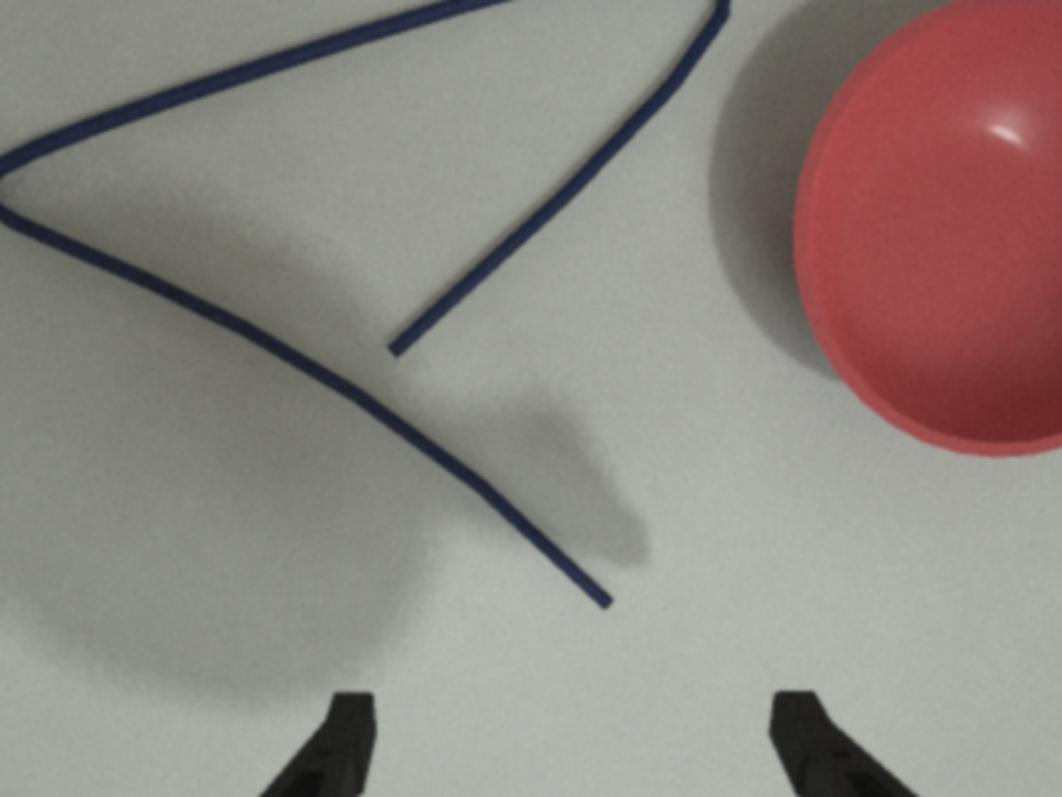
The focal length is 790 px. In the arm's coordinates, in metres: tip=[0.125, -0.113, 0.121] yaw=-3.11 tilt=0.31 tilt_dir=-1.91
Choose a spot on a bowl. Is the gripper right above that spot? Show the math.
Bowl: at (1011, 224)
Where the gripper would land: (537, 644)
Error right in the picture ≈ 0.110 m
Error up in the picture ≈ 0.095 m
Picture right, in the arm's axes = (cos(yaw), sin(yaw)) = (cos(-3.11), sin(-3.11)) = (-1.000, -0.032)
Picture up, in the arm's axes = (-sin(yaw), cos(yaw)) = (0.032, -1.000)
Move = error right × picture right + error up × picture up = 0.110 × (-1.000, -0.032) + 0.095 × (0.032, -1.000) = (-0.107, -0.099) m
Goal = tip + move = (0.125, -0.113) + (-0.107, -0.099) = (0.018, -0.212) m
Distance to move = √((-0.107)² + (-0.099)²) = 0.146 m
Lined up (within 0.02 m)? 0.146 ≥ 0.02, so no
